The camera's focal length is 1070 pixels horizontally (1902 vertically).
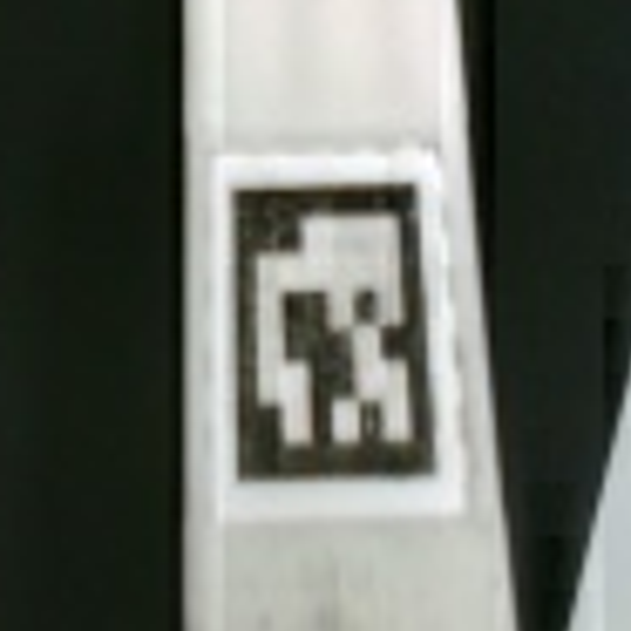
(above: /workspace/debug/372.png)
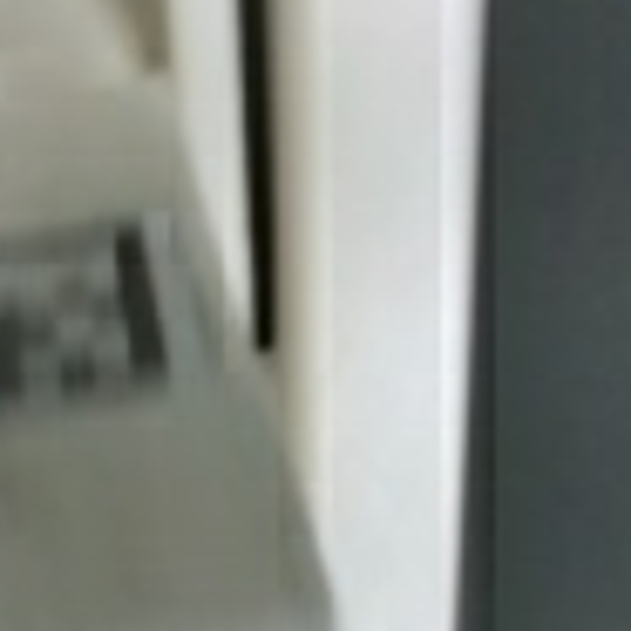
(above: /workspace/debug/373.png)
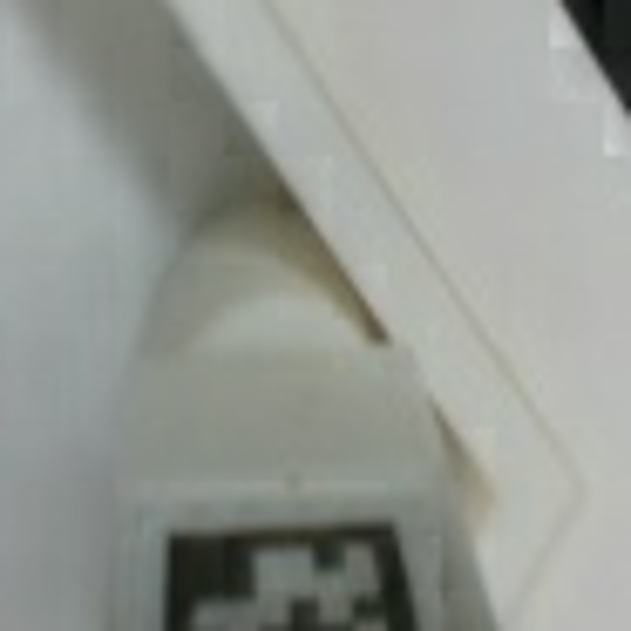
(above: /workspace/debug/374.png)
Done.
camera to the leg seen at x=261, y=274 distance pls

12.8 cm

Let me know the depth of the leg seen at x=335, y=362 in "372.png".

10.9 cm

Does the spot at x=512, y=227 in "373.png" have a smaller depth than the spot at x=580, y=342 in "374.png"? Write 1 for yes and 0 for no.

0

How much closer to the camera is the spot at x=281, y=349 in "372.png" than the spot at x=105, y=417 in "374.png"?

3.8 cm

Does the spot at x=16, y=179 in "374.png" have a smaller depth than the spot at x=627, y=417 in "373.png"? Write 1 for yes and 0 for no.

1

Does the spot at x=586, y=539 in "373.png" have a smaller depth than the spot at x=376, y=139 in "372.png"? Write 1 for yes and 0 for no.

0

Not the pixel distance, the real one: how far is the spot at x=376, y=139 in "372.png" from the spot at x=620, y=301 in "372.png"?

4.7 cm

